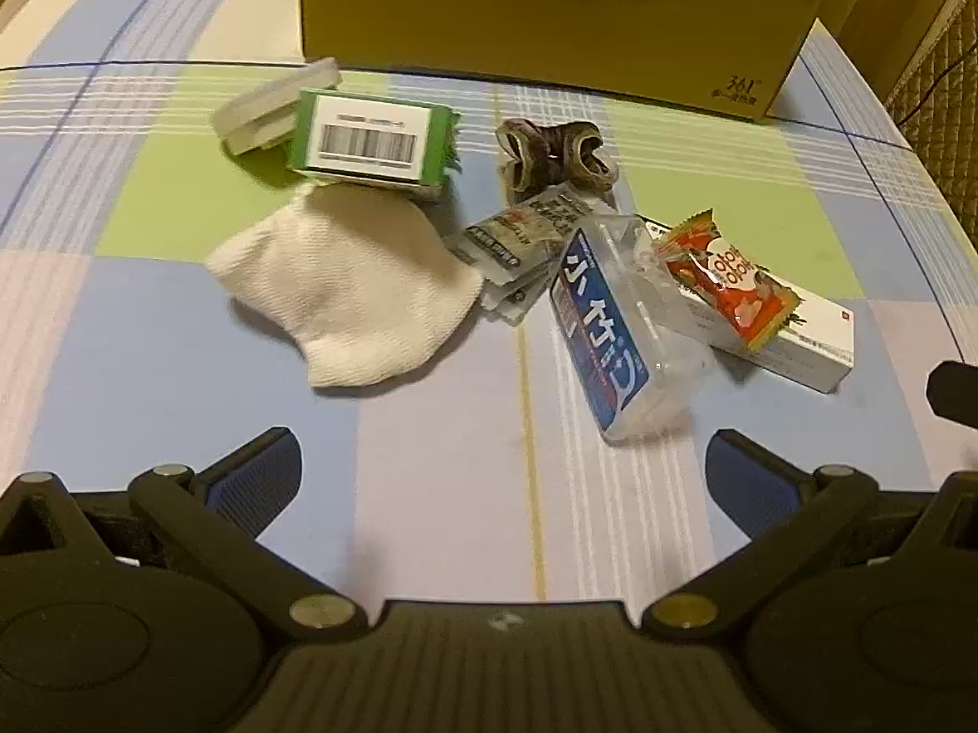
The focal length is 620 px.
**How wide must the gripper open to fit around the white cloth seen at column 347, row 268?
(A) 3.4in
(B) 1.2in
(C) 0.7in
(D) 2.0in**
A

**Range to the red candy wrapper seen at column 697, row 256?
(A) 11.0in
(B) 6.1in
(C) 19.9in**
A

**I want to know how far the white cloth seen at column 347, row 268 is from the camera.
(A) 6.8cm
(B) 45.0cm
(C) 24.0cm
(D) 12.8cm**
C

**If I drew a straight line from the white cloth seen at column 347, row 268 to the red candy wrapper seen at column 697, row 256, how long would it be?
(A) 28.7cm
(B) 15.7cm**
B

